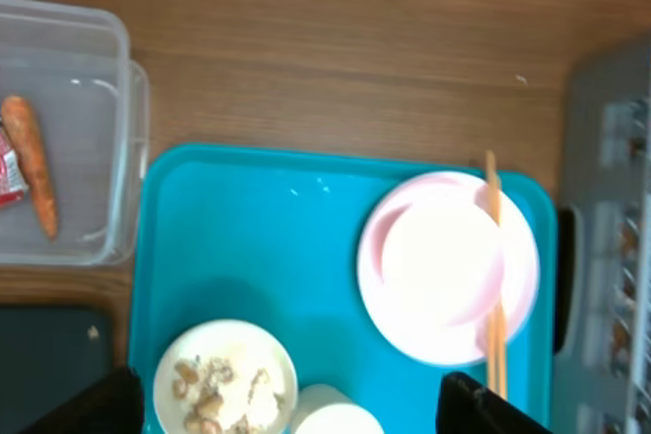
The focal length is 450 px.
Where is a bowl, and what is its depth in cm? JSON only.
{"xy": [221, 338], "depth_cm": 42.0}
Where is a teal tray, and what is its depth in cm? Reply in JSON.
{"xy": [255, 214], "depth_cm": 43.3}
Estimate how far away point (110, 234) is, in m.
0.413
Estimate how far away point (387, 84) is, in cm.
46.0
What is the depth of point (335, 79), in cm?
45.2
